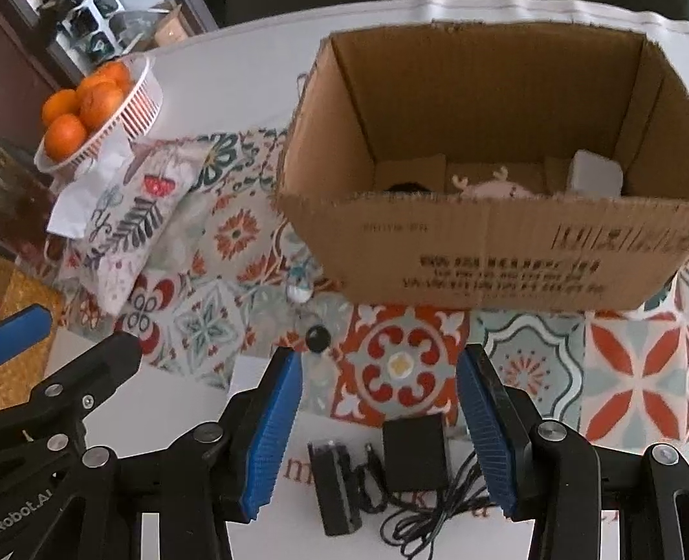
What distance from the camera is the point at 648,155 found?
213 millimetres

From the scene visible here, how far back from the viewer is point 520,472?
6.8 centimetres

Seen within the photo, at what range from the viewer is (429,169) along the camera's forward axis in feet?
1.11

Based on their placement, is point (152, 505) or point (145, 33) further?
point (145, 33)

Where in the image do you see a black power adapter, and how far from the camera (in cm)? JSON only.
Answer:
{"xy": [415, 452], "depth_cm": 23.9}

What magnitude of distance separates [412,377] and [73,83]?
7.085 feet

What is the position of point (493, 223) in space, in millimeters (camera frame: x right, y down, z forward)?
(68, -26, 172)

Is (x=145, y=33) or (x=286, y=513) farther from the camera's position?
(x=145, y=33)

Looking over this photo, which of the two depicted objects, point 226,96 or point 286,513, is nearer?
point 286,513

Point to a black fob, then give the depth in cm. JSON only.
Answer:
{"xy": [317, 338], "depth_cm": 31.7}

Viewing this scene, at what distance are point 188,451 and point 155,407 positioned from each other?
0.32m

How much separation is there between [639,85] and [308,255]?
30.9 centimetres

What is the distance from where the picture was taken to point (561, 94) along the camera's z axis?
0.792ft

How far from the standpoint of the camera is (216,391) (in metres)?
0.33

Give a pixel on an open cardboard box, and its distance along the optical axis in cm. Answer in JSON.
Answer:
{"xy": [501, 248], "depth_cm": 19.4}

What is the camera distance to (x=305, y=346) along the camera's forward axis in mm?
323

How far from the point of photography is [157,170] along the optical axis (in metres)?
0.40

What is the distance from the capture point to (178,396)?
0.34 metres

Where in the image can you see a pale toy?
(493, 187)

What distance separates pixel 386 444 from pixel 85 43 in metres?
2.12

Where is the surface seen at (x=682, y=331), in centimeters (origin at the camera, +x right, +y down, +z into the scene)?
(26.4, 4.6, 22.9)
